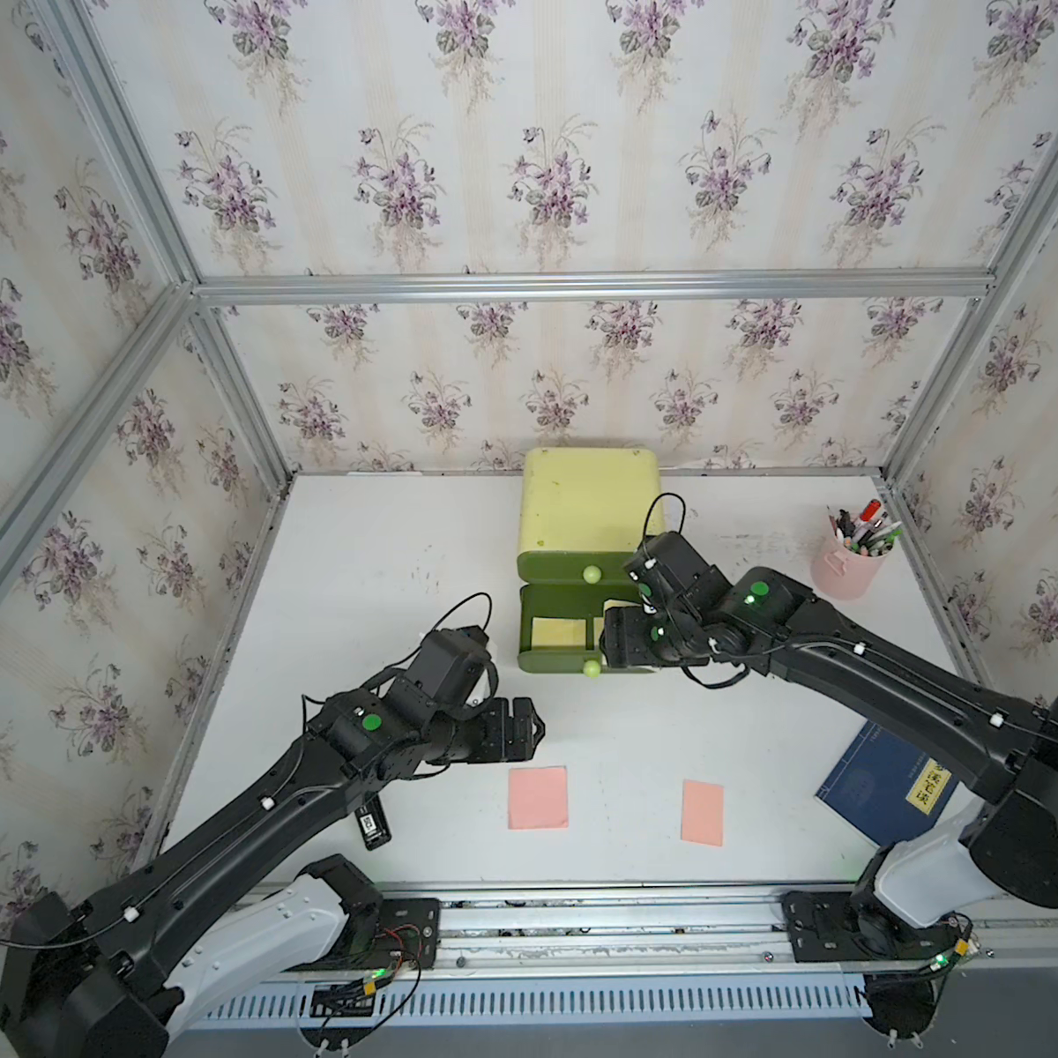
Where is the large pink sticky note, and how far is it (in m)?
(538, 799), 0.847 m
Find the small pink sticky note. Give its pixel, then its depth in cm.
(701, 800), 85.4 cm
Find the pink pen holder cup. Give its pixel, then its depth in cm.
(838, 571), 99.8 cm
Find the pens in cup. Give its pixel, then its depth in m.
(870, 532), 1.015 m
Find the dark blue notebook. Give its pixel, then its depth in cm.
(869, 787), 84.7 cm
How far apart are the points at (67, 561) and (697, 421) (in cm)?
96.9
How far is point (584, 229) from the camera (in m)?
0.931
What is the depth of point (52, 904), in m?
0.407
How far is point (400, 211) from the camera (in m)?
0.903
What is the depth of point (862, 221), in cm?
92.9
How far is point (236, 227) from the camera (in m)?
0.907
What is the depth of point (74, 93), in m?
0.743
